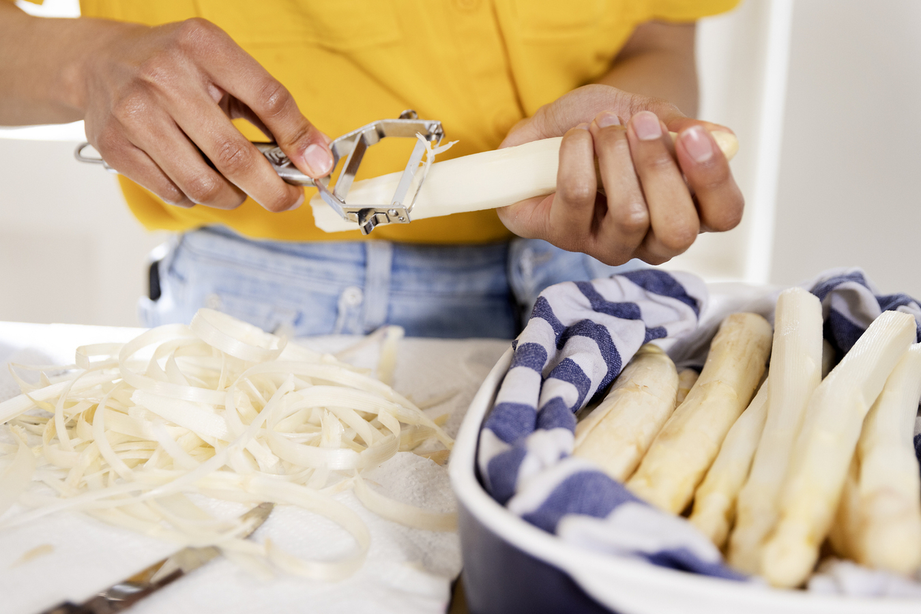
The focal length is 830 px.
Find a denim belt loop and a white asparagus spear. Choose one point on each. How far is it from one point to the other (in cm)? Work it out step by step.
Denim belt loop: at (376, 284), depth: about 50.1 cm
White asparagus spear: at (473, 183), depth: about 34.3 cm
Gap in the image plane: about 7.2 cm
Depth gap = 50.1 - 34.3 = 15.8 cm
Total distance = sqrt(gap in the image plane^2 + depth gap^2) = sqrt(7.2^2 + 15.8^2) = 17.4 cm
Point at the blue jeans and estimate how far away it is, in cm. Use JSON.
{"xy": [361, 283], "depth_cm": 50.3}
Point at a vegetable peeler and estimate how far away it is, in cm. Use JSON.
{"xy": [349, 168], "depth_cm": 35.6}
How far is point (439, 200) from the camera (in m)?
0.35
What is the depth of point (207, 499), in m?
0.30
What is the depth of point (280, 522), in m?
0.29
